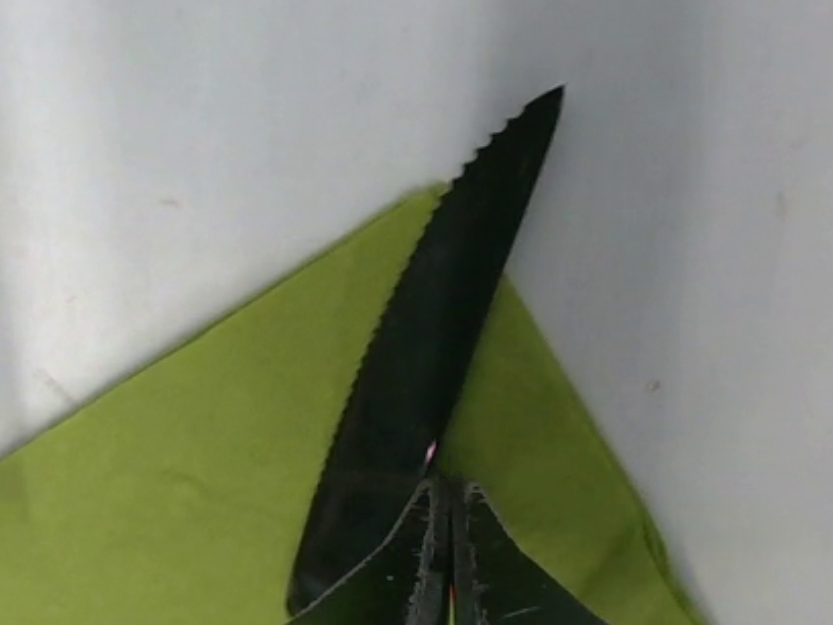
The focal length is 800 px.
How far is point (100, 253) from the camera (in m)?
0.153
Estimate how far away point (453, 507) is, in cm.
13.7
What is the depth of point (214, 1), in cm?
12.6
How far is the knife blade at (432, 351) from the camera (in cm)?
14.1
